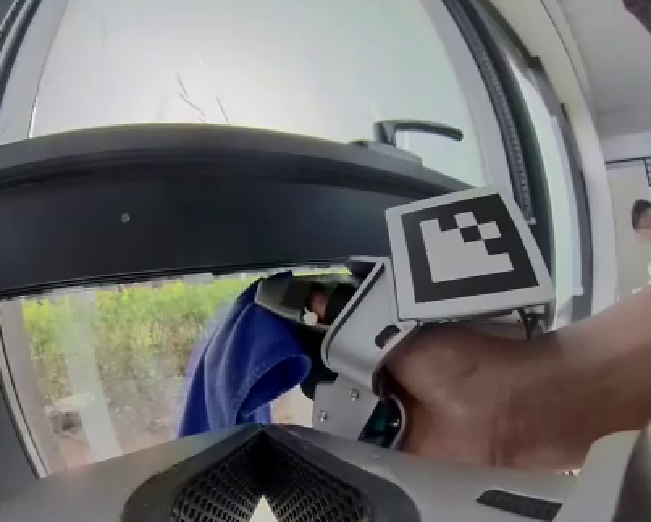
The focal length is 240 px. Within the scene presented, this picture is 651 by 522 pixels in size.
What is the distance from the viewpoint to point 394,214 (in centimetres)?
13.0

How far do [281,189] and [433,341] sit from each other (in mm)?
140

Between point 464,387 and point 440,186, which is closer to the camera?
point 464,387

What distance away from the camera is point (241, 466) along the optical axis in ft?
0.226

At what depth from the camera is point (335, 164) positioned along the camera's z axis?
20.1 centimetres

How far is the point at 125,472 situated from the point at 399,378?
0.377 ft

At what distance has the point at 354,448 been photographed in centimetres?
7.7

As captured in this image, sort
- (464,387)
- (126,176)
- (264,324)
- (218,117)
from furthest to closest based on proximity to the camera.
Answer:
(218,117), (264,324), (126,176), (464,387)

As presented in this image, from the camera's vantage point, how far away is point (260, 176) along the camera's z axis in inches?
6.75

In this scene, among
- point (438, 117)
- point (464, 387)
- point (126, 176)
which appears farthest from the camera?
point (438, 117)

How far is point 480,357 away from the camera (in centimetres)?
9.4

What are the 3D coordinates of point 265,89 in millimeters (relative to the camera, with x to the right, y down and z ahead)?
(-55, -193, 248)

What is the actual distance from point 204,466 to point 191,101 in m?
0.287

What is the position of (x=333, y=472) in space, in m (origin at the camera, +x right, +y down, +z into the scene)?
(0.006, 0.063, 0.059)

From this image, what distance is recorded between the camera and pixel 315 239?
19.5cm

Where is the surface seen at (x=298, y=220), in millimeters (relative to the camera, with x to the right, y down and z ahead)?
(-20, -31, 187)

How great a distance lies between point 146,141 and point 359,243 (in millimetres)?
178

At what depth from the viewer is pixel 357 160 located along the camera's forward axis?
0.205 m

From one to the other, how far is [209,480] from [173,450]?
0.021m

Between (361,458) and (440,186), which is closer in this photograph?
(361,458)

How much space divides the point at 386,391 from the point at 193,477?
91mm

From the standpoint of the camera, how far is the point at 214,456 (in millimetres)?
60
